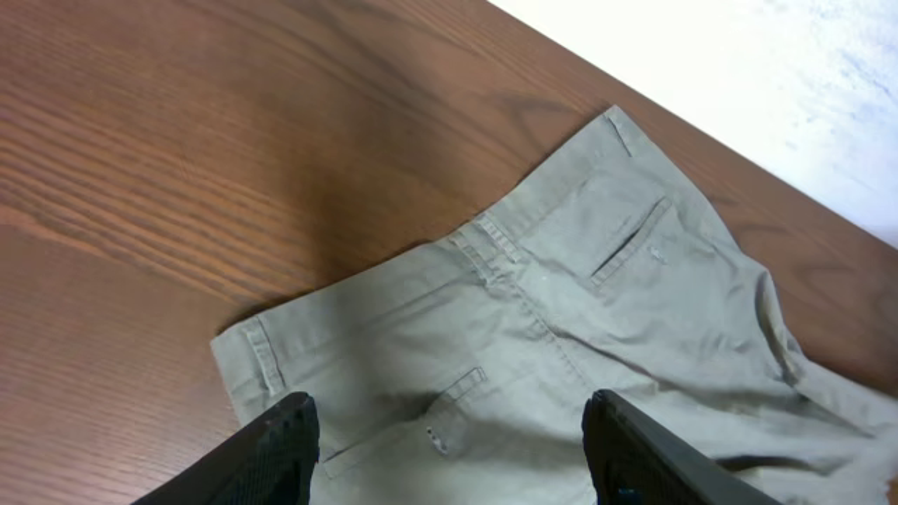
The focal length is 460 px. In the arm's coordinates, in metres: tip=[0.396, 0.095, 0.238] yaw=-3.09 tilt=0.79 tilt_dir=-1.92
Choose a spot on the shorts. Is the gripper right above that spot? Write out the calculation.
Shorts: pixel (594, 289)
Going straight down, the gripper lands at: (319, 384)
Offset right in the picture: about 0.236 m
Offset up in the picture: about 0.083 m
Picture right, in the arm's axes = (cos(yaw), sin(yaw)) = (cos(-3.09), sin(-3.09)) = (-0.999, -0.052)
Picture up, in the arm's axes = (-sin(yaw), cos(yaw)) = (0.052, -0.999)
Move = offset right * picture right + offset up * picture up = 0.236 * (-0.999, -0.052) + 0.083 * (0.052, -0.999) = (-0.231, -0.095) m
Goal = tip + move = (0.396, 0.095) + (-0.231, -0.095) = (0.165, 0.000) m
Distance to move = sqrt((-0.231)^2 + (-0.095)^2) = 0.250 m
Lined up (within 0.02 m)? 0.250 >= 0.02, so no
